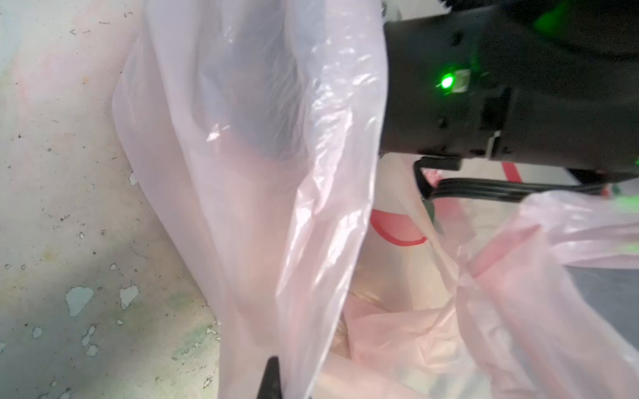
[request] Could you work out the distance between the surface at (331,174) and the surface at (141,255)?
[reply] Best guess: 21.9 cm.
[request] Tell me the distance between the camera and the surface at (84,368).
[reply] Roughly 18.9 cm from the viewpoint.
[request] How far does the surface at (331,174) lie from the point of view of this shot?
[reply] 7.7 cm.
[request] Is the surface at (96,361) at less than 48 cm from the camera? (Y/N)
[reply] Y
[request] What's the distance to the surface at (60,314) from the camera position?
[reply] That's 19.3 cm.
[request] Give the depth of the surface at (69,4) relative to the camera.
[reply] Its depth is about 26.5 cm.
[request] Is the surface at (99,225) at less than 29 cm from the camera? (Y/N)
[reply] Y
